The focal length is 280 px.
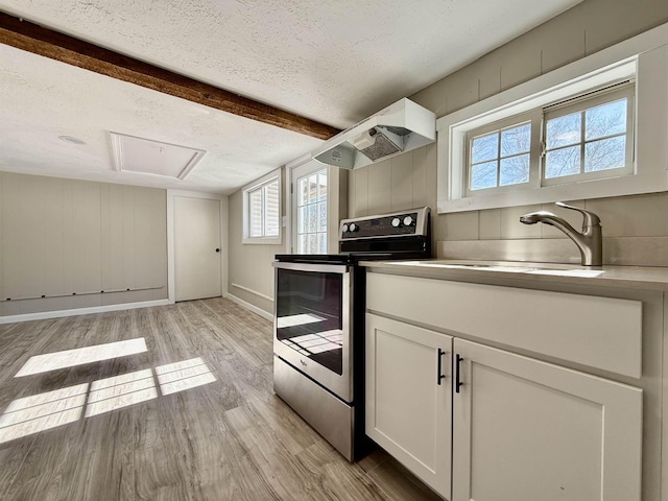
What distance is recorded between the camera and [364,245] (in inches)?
79.8

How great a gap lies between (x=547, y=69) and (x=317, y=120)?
1.51m

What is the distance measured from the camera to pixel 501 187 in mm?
1451

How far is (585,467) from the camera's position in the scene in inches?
27.6

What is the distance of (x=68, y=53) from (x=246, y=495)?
2.21 m

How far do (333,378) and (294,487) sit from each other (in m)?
0.46

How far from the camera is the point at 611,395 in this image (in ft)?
2.16

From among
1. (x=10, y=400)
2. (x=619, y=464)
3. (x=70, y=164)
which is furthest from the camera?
(x=70, y=164)

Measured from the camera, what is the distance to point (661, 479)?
0.62m

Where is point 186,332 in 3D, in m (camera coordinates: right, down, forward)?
(-1.75, 0.97, 3.31)

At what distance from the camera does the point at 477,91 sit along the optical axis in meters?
1.50

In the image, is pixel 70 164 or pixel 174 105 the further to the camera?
pixel 70 164

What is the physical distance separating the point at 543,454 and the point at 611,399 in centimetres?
25

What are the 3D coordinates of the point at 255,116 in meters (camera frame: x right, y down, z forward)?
(-0.57, -0.97, 2.01)

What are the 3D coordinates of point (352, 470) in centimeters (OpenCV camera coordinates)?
(8, 101, 128)

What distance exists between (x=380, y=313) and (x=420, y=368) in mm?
281

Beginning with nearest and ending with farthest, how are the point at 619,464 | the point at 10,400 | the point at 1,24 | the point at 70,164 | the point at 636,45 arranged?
1. the point at 619,464
2. the point at 636,45
3. the point at 1,24
4. the point at 10,400
5. the point at 70,164

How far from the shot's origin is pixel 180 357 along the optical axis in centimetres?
256

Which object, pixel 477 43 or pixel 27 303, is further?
pixel 27 303

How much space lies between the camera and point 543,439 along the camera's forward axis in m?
0.77

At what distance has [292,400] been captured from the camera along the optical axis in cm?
173

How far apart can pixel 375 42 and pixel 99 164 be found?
12.0 ft

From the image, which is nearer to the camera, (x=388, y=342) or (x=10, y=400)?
(x=388, y=342)
